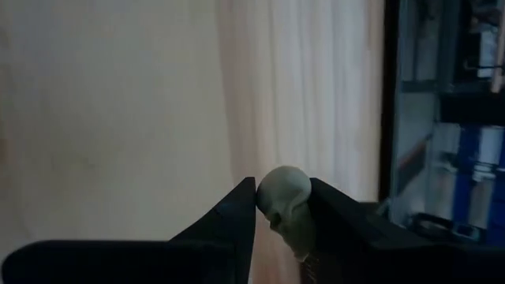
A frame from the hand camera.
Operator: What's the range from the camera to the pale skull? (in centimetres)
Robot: 9 cm
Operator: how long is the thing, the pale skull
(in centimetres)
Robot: 3 cm
